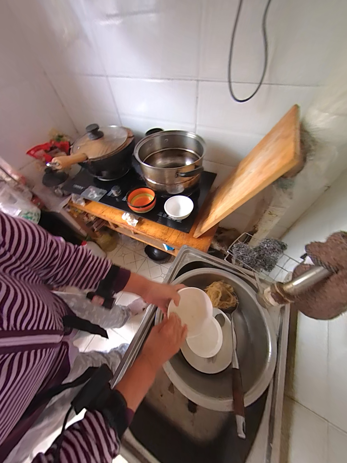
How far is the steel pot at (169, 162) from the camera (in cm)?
63.3
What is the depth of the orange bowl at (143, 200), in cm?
66.8
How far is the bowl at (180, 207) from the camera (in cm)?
64.0
